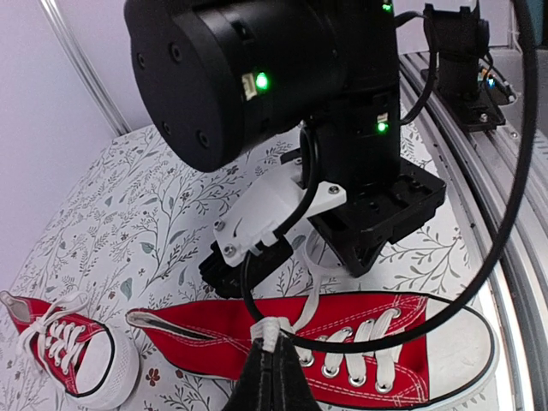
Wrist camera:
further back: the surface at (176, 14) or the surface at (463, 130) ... the surface at (463, 130)
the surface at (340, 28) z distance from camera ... 99mm
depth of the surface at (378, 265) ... 232mm
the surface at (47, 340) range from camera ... 220mm
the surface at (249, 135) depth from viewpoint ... 84mm
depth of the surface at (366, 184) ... 155mm
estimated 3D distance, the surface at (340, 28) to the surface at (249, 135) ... 61mm
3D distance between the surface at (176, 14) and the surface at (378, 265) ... 228mm
